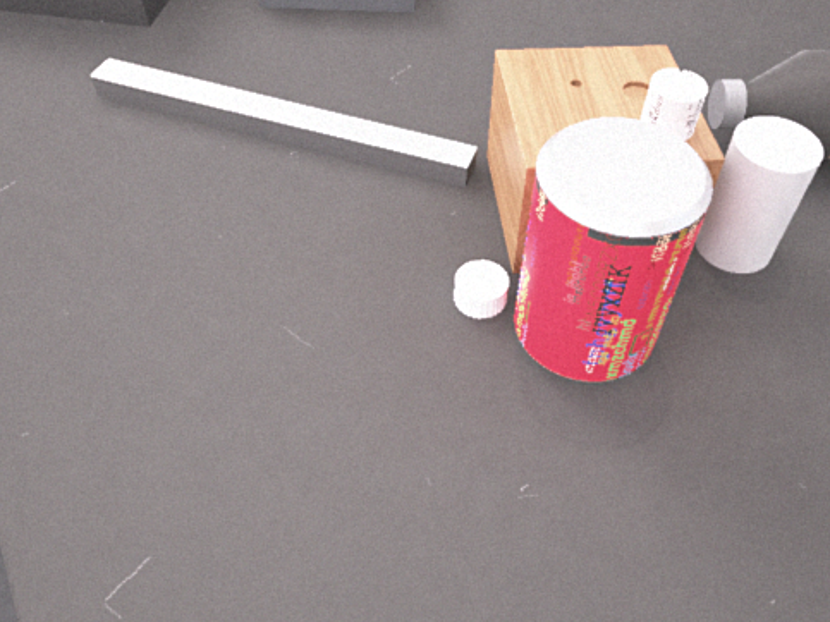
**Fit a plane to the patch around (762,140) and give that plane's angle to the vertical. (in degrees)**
90

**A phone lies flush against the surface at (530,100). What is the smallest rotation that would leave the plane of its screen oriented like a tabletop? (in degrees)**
0

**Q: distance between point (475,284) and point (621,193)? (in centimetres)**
11.4

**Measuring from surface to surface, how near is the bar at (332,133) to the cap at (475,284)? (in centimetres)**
7.5

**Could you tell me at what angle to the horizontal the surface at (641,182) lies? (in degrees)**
0

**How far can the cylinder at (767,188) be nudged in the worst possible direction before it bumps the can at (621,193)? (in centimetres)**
5.5

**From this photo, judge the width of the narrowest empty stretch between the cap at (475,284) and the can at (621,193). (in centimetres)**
0.7

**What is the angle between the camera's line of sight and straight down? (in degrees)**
39

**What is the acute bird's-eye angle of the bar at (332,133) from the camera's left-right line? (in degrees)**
20

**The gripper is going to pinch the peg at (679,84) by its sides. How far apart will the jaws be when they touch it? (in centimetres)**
2.7

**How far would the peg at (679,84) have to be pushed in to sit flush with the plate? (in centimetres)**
2.4

